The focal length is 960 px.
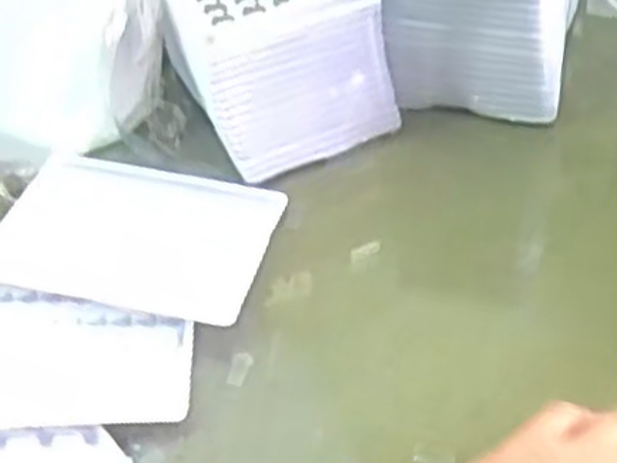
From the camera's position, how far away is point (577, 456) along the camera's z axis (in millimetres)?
334

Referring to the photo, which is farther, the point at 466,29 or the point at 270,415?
the point at 466,29

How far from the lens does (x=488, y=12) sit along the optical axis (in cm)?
48.1

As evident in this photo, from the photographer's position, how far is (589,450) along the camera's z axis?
33.8 centimetres

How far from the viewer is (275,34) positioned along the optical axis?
0.46 m

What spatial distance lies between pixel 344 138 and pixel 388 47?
0.05 meters

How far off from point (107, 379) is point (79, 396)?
1.4cm

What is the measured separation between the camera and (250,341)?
17.36 inches

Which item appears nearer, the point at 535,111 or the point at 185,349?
the point at 185,349

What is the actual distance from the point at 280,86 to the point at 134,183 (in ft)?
0.29

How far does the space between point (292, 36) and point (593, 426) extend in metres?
0.23

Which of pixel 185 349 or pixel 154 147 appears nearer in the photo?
pixel 185 349

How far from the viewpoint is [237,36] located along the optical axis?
1.503 feet

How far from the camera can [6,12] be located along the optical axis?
2.023ft

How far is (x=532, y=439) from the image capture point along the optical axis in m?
0.35

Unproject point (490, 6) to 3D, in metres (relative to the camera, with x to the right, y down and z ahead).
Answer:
(0.091, -0.112, 0.478)

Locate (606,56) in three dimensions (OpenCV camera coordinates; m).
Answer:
(0.172, -0.101, 0.549)

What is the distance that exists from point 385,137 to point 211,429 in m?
0.20

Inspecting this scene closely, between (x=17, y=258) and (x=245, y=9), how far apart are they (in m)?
0.16

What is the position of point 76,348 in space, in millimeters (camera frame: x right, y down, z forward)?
(-106, 53, 440)

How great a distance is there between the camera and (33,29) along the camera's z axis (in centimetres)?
62.2
